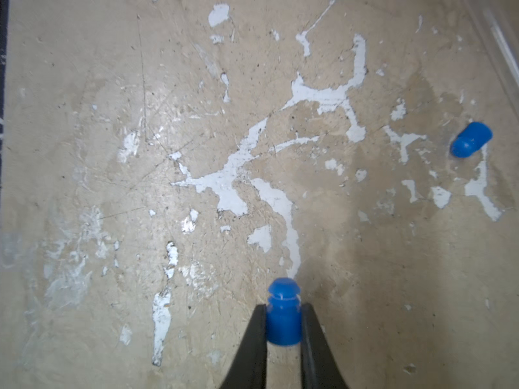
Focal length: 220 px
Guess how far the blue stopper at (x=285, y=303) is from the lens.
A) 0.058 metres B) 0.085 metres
B
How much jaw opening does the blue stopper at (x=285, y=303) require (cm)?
1.3 centimetres
